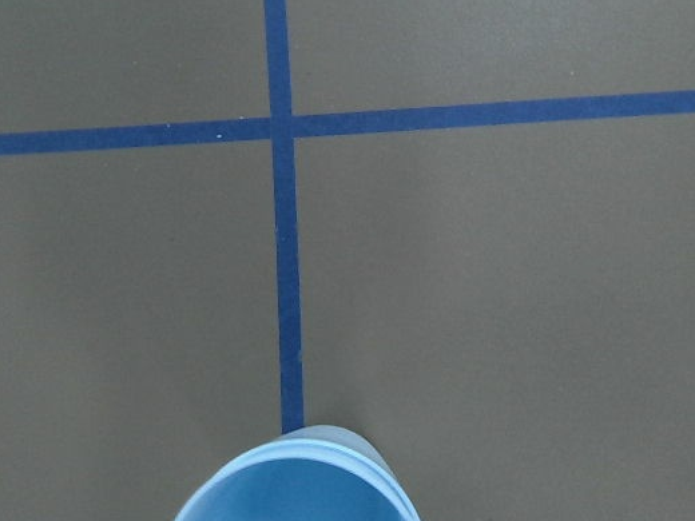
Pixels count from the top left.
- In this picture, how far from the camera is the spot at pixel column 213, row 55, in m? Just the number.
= 0.285
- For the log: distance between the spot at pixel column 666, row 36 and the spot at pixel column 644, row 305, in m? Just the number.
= 0.119
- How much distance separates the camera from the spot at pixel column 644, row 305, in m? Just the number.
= 0.265
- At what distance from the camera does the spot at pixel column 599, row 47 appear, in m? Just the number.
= 0.274
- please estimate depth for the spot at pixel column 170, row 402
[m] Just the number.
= 0.275
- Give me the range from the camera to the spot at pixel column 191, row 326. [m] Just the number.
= 0.276
